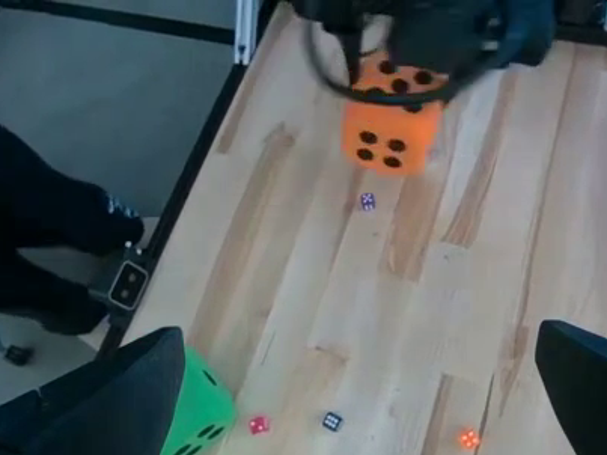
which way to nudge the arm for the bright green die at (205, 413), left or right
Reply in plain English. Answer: I'd say left.
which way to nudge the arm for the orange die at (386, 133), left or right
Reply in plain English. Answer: I'd say right.
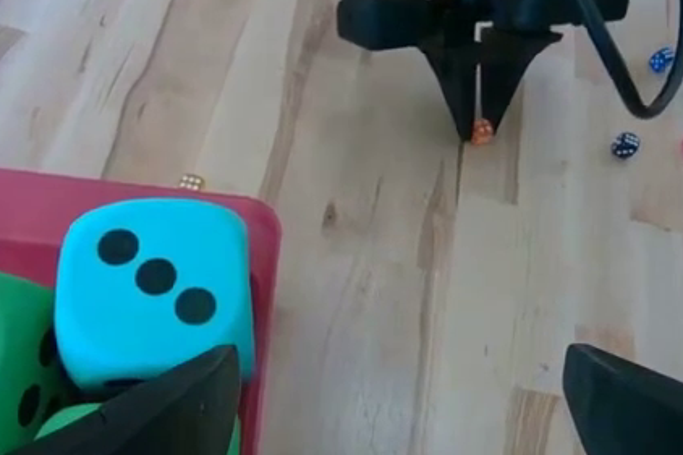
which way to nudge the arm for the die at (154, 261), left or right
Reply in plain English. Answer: I'd say left.
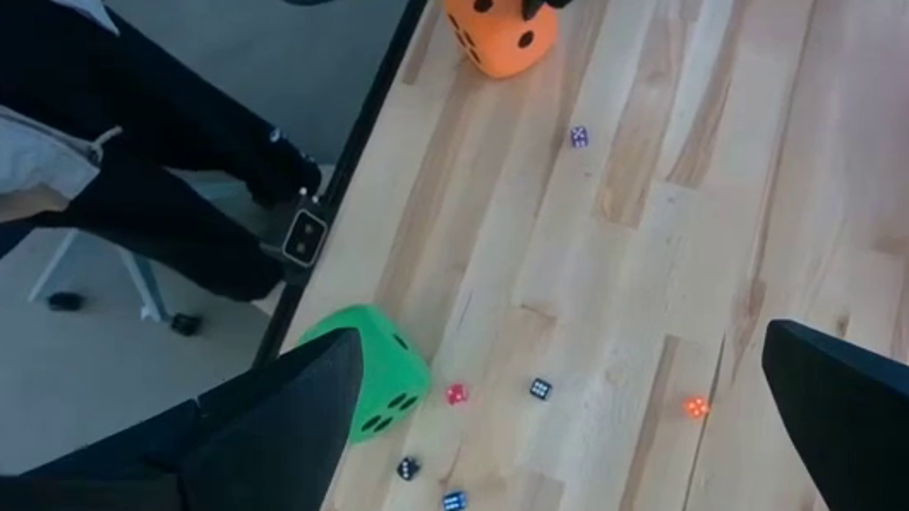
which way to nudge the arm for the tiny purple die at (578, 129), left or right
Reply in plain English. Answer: I'd say right.
